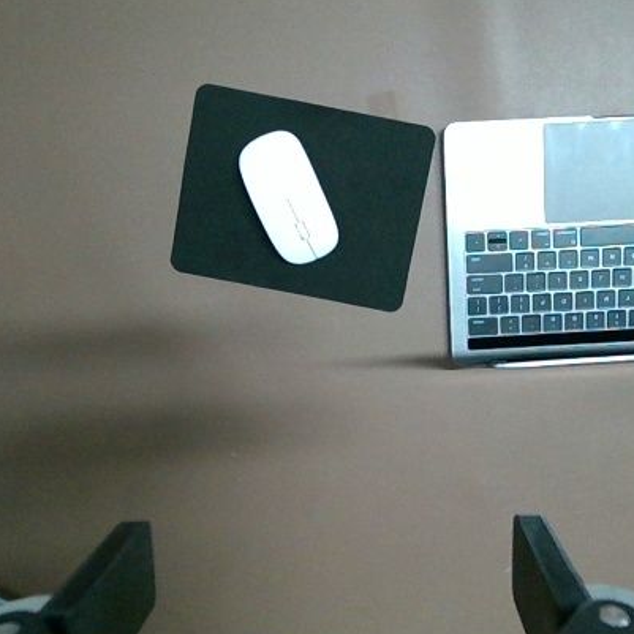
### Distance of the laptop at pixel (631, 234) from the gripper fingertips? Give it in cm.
Approximately 44.2 centimetres.

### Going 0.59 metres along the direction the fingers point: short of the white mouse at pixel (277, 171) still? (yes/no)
no

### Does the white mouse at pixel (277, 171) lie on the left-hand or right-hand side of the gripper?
That's left.

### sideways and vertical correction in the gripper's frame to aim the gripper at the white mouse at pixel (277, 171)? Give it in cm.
Shift 7.0 centimetres left and 13.8 centimetres up.

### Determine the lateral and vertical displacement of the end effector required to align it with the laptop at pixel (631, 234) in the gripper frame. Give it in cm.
Move 22.9 centimetres right and 8.7 centimetres up.

